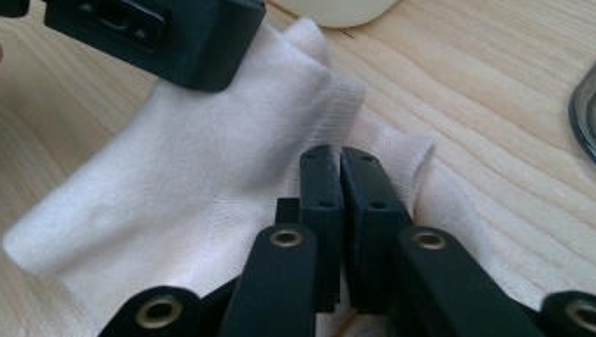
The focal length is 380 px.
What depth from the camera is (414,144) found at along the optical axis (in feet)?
0.36

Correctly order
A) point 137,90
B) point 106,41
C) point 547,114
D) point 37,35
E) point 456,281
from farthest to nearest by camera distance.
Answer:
point 37,35, point 137,90, point 547,114, point 106,41, point 456,281

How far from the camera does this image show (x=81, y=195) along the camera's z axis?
8.3cm

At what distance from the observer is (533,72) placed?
0.14 m

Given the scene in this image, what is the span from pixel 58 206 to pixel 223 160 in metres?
0.04

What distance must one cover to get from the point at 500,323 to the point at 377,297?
0.03m

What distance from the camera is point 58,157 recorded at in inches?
5.52

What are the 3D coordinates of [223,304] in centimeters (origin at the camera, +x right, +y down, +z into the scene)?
(-1.2, 2.3, 6.4)

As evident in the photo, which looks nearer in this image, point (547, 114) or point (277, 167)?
point (277, 167)

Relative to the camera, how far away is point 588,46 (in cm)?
14.6

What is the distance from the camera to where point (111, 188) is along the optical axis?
0.08m

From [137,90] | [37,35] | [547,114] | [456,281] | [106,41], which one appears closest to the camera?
[456,281]

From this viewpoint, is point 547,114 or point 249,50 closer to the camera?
point 249,50

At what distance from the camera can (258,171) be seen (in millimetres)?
92

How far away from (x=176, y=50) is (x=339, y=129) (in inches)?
1.80

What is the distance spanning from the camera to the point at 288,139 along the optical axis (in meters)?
0.09

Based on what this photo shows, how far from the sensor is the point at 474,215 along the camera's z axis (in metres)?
0.10

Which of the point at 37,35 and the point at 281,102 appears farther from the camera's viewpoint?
the point at 37,35

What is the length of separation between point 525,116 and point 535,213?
0.122 ft

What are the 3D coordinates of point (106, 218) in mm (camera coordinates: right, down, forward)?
(-42, 11, 85)

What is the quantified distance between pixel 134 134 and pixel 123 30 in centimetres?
2.2

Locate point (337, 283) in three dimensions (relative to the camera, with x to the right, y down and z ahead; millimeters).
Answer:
(8, 23, 75)
